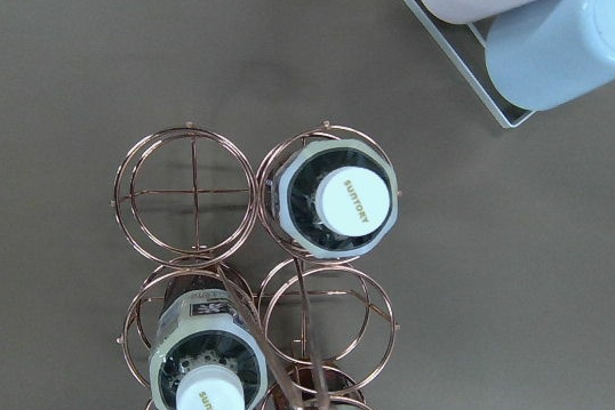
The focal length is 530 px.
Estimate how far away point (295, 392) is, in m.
0.23
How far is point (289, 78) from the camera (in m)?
0.43
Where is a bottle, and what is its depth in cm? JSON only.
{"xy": [208, 379], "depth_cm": 25.0}
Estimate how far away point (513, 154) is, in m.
0.44
